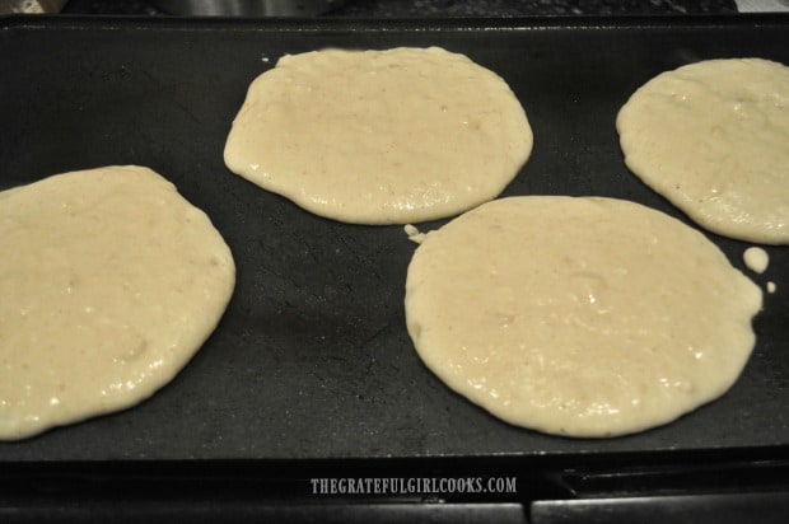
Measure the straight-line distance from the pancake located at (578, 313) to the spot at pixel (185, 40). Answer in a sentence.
A string stretched from the pancake located at (578, 313) to the spot at pixel (185, 40) would measure 0.231 m.

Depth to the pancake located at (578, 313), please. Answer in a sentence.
The z-distance from the camera to the pancake located at (578, 313) is 0.411 m.

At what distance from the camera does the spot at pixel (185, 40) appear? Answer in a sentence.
From the lens, the spot at pixel (185, 40) is about 0.516 m away.

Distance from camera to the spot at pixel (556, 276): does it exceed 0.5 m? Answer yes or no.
no

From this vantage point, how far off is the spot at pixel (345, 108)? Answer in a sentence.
The distance between the lens and the spot at pixel (345, 108) is 0.484 m.

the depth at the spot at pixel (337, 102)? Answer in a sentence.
The camera is separated from the spot at pixel (337, 102) by 0.487 m.

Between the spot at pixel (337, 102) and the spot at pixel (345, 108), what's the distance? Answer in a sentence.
As the crow flies, the spot at pixel (337, 102) to the spot at pixel (345, 108) is 0.006 m.

